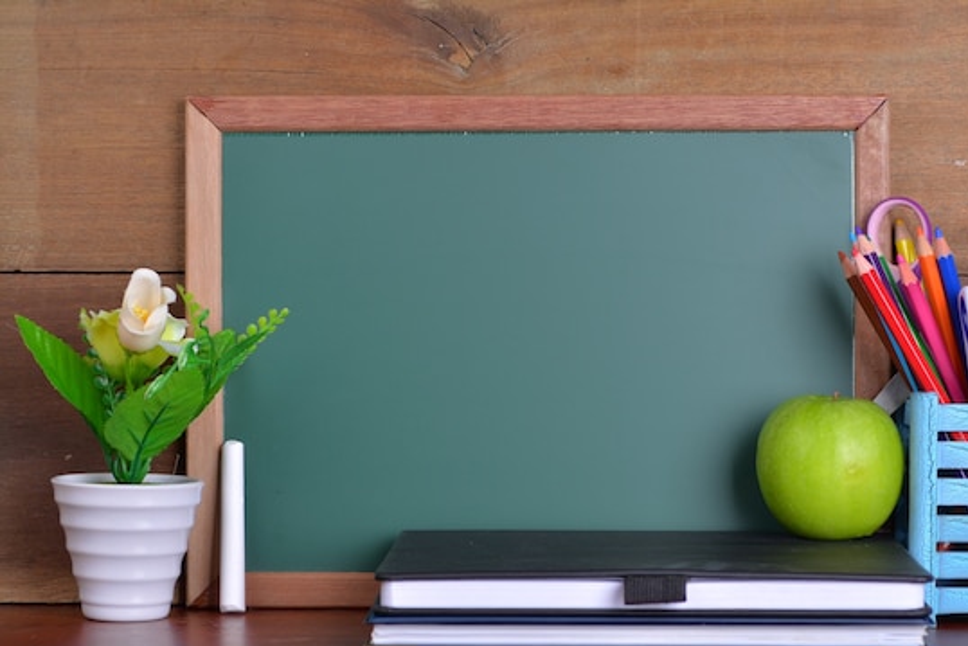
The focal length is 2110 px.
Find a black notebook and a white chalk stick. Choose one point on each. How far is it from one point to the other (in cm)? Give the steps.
Black notebook: at (646, 574), depth ≈ 83.5 cm
White chalk stick: at (233, 529), depth ≈ 94.6 cm
Gap in the image plane ≈ 18.2 cm
Depth gap = 94.6 - 83.5 = 11.1 cm
Straight-line distance = √(gap in the image plane² + depth gap²) = √(18.2² + 11.1²) = 21.3 cm
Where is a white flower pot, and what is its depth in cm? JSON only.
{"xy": [126, 540], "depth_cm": 91.1}
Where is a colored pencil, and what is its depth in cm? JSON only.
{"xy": [905, 339], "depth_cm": 93.0}
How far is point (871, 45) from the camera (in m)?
0.978
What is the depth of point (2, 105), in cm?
98.2
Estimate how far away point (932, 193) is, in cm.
97.7
